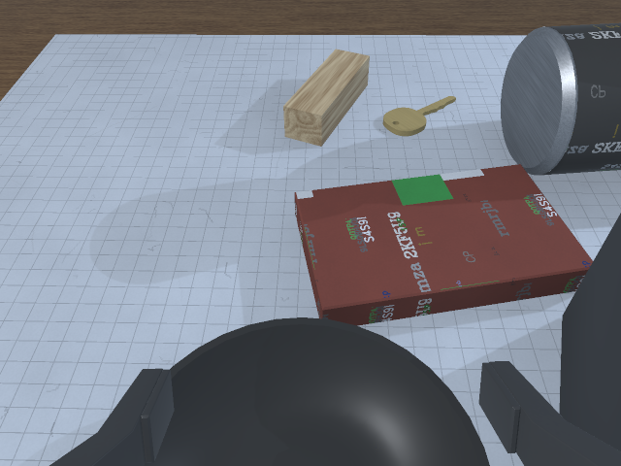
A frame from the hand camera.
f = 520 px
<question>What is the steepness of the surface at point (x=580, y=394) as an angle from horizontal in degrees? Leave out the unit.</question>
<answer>90</answer>
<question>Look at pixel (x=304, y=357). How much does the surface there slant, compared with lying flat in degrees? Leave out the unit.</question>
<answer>48</answer>
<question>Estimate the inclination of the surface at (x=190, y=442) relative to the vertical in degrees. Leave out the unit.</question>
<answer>52</answer>
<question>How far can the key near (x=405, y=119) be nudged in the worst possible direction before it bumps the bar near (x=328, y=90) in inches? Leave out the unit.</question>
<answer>0.9</answer>
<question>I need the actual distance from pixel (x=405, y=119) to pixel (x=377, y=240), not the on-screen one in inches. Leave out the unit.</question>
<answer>4.7</answer>
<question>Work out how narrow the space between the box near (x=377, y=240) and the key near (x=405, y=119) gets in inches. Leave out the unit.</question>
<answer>2.2</answer>
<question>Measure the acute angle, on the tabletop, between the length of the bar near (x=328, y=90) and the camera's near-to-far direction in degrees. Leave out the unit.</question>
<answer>25</answer>
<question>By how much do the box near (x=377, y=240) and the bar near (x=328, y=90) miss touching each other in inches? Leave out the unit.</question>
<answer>2.2</answer>
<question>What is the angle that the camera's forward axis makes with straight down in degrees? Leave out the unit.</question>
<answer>45</answer>
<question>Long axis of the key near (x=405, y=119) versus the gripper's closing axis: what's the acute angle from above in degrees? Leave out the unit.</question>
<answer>34</answer>
